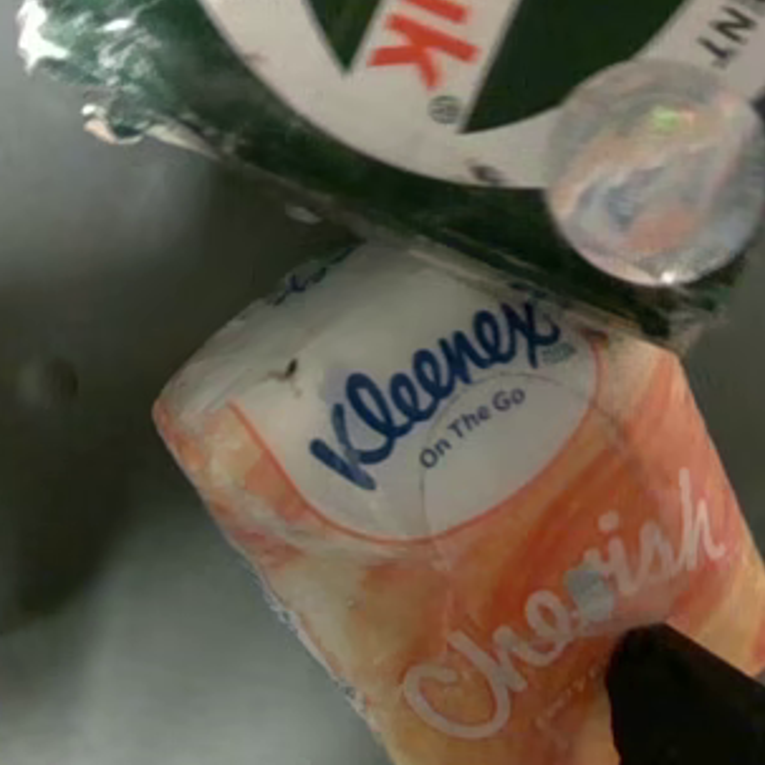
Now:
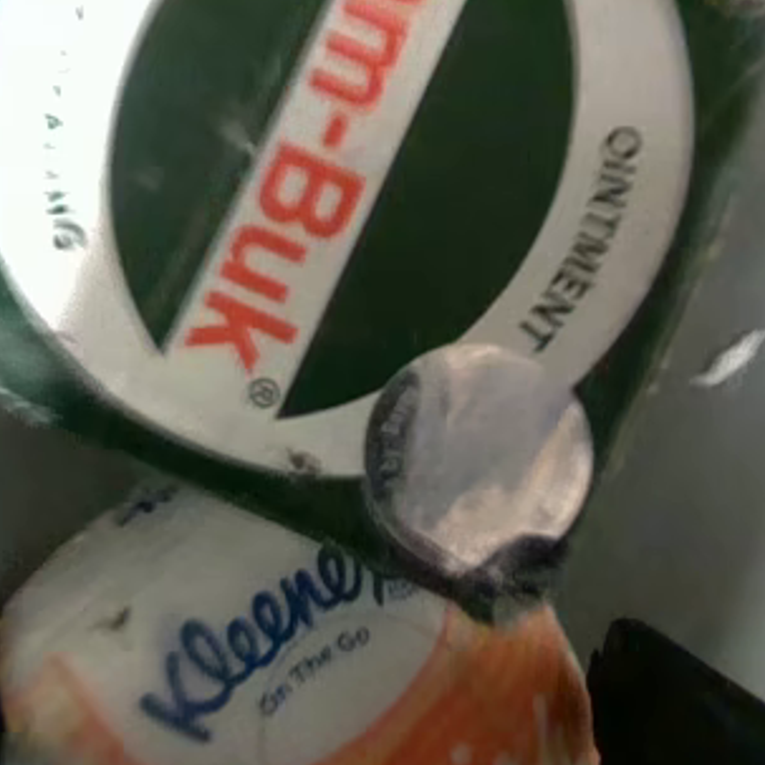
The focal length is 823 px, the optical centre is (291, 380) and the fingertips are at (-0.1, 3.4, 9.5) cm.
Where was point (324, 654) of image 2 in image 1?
[481, 412]
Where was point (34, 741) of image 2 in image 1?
[212, 479]
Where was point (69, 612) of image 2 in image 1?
[237, 371]
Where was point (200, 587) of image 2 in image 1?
[363, 342]
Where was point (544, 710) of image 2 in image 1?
[687, 485]
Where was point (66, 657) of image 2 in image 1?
[241, 403]
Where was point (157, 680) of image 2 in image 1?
[325, 427]
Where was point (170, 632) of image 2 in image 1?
[336, 383]
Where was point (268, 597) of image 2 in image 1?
[428, 354]
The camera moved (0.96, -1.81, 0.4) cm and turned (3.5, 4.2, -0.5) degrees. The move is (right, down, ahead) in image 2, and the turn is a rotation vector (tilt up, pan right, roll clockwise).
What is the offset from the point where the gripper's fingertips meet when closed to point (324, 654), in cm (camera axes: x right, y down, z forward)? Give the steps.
In image 1: (481, 412)
Lens distortion: small
Without the rotation = (481, 412) rotated by (-3.5, -4.2, 0.5) degrees = (419, 463)
Disparity in y = 463 - 654 = -191 px
Pixels from centre = 463 - 380 = 83 px
Depth = (focal length * move down - pixels from centre * move ahead) / disparity = (823 * (-1.81) - 83 * 0.4) / (-191) = (-1489.63 - 33.2) / (-191) = -1522.83 / (-191) = 8.0 cm
Right of the camera = (x - centre x) * depth / focal length = (324 - 291) * 8.0 / 823 = 0.3 cm
Down from the camera = (y - centre y) * depth / focal length = (654 - 380) * 8.0 / 823 = 2.7 cm
Offset = (right, down, depth) - fingertips = (0.3, 2.7, 8.0) - (-0.1, 3.4, 9.5) = (0.4, -0.7, -1.5) cm
Between the fingers? maybe
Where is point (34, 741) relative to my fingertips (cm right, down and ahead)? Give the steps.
In image 1: (212, 479)
Lens distortion: small
Without the rotation = (212, 479) rotated by (-3.5, -4.2, 0.5) degrees = (148, 531)
Disparity in y = 531 - 741 = -210 px
Pixels from centre = 531 - 380 = 151 px
Depth = (focal length * move down - pixels from centre * move ahead) / disparity = (823 * (-1.81) - 151 * 0.4) / (-210) = (-1489.63 - 60.4) / (-210) = -1550.03 / (-210) = 7.4 cm
Right of the camera = (x - centre x) * depth / focal length = (34 - 291) * 7.4 / 823 = -2.3 cm
Down from the camera = (y - centre y) * depth / focal length = (741 - 380) * 7.4 / 823 = 3.2 cm
Offset = (right, down, depth) - fingertips = (-2.3, 3.2, 7.4) - (-0.1, 3.4, 9.5) = (-2.2, -0.2, -2.1) cm
Between the fingers? maybe
